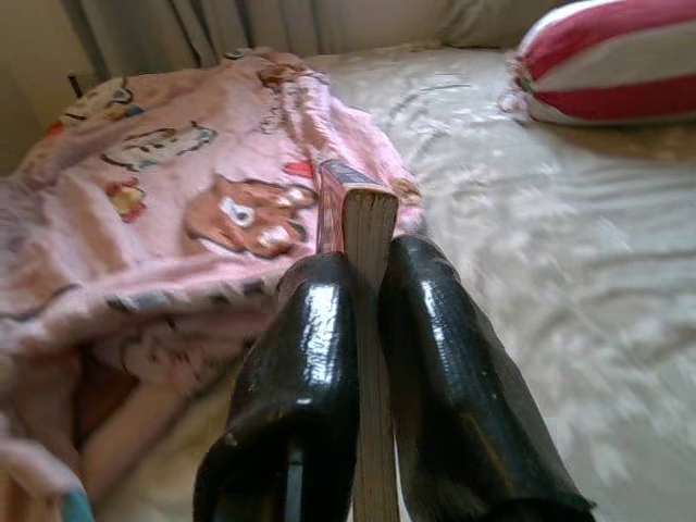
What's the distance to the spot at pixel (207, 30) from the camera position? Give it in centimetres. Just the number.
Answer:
127.7
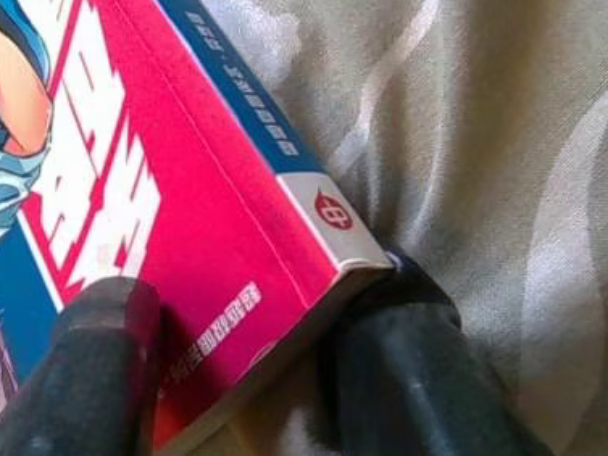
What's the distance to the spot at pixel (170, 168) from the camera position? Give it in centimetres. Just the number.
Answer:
9.6
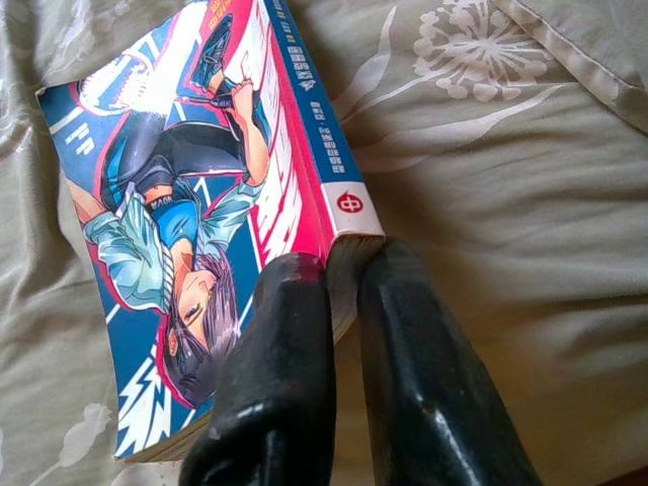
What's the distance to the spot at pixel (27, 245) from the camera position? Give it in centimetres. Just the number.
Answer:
21.1
